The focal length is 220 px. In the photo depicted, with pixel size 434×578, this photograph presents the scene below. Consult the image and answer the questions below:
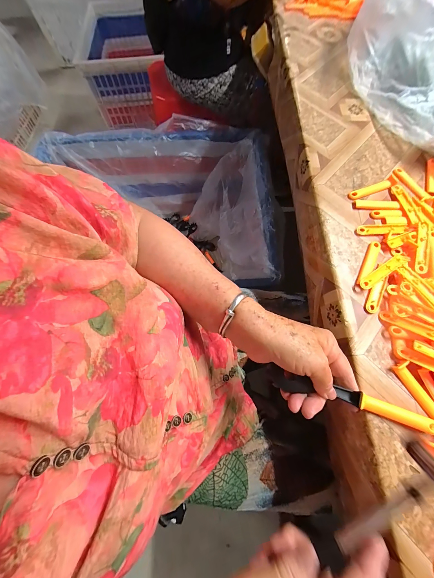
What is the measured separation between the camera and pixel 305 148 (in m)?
0.381

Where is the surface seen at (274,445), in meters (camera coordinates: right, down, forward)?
(0.093, 0.256, 0.367)

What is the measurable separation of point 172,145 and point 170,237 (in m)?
0.717

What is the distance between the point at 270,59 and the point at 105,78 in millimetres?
860

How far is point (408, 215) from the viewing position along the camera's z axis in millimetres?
328

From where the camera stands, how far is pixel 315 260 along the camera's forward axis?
34.9 cm

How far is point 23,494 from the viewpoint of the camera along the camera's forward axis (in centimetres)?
13.6

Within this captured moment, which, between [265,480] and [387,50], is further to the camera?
[387,50]

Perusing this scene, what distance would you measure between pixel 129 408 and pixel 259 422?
290 mm

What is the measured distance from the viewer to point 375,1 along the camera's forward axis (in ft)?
1.223

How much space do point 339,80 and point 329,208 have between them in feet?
1.036

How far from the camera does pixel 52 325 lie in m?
0.149

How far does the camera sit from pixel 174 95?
2.578ft

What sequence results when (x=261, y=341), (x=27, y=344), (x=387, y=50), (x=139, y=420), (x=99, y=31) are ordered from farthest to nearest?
(x=99, y=31), (x=387, y=50), (x=261, y=341), (x=139, y=420), (x=27, y=344)

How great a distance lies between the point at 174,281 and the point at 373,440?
273mm

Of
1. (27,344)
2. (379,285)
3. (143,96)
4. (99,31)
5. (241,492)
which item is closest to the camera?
(27,344)

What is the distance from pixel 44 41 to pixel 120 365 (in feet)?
8.271

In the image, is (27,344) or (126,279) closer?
(27,344)

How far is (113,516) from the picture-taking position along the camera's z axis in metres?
0.162

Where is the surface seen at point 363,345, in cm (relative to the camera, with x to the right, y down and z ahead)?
(17.5, 6.8, 26.9)

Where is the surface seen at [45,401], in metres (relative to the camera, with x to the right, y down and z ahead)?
(-0.103, 0.067, 0.135)

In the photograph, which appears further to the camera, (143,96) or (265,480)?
(143,96)

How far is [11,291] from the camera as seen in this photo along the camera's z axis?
129 millimetres
